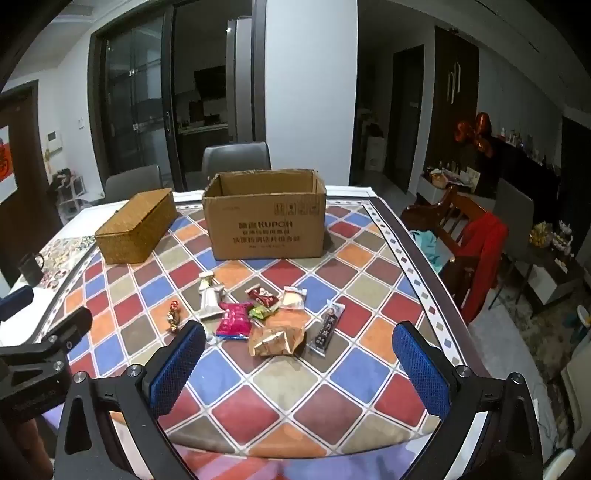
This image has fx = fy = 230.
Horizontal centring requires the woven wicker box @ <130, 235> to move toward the right.
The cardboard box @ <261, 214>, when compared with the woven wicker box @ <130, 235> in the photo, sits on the right.
